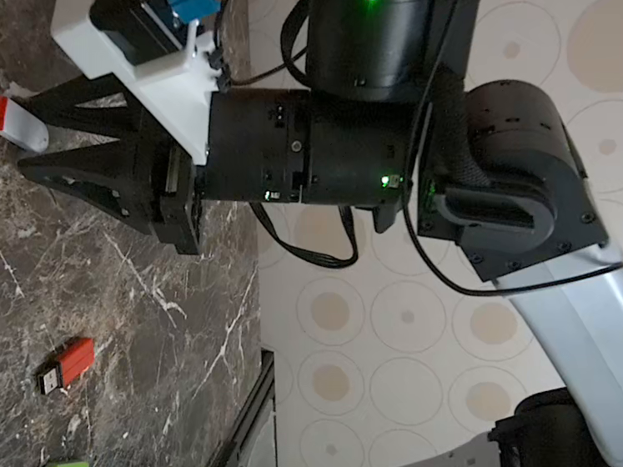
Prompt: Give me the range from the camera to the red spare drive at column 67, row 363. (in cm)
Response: It's about 32.9 cm away.

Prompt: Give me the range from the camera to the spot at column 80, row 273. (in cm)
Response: It's about 35.4 cm away.

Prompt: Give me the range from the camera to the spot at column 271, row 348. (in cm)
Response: It's about 89.7 cm away.

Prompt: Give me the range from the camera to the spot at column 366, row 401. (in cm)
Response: It's about 89.0 cm away.

